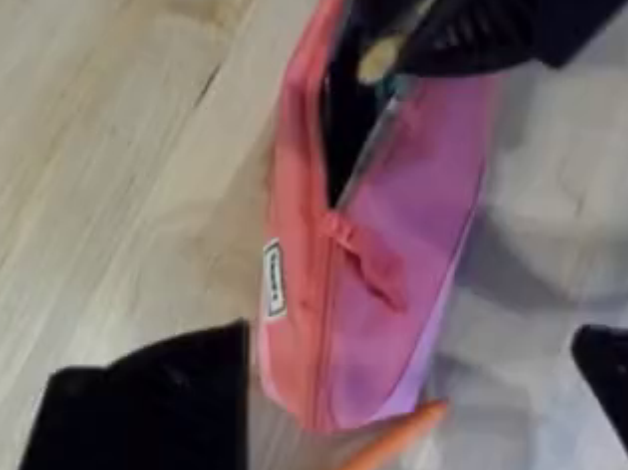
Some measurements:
[request] What distance is pixel (363,267) from the camera at? Round it.
[reply] approximately 30 cm
[request] How much distance lies between pixel (363,267) and pixel (613,279), point to point? Round it.
[reply] approximately 16 cm
[request] depth from camera for pixel (24,385)
Round it.
[reply] approximately 35 cm
[request] Given 20 cm, is pixel (613,279) nearer the camera than that?
[reply] no
[request] Relative to the camera, is pixel (292,419) farther off than pixel (589,156)?
[reply] no
[request] how far away is pixel (431,341) from the camera in this shot
Round it.
[reply] approximately 36 cm
[request] How far away does pixel (52,80) sit from the point where this was shot? Round it.
[reply] approximately 40 cm
